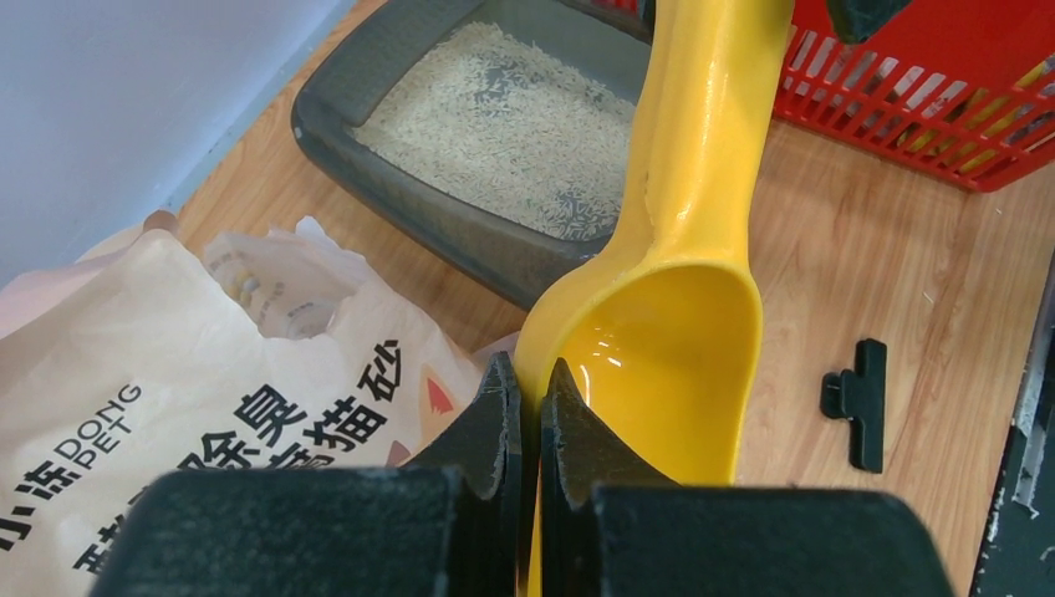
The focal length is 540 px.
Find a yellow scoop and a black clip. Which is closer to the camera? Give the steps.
Yellow scoop: pixel (646, 317), depth ≈ 14.3 cm
Black clip: pixel (855, 388), depth ≈ 39.8 cm
Comparison: 14.3 < 39.8
Closer to the camera: yellow scoop
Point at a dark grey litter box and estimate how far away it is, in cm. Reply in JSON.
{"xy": [510, 255], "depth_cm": 36.3}
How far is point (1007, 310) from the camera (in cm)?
42.7
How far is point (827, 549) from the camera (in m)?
0.032
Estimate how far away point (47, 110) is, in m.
0.409
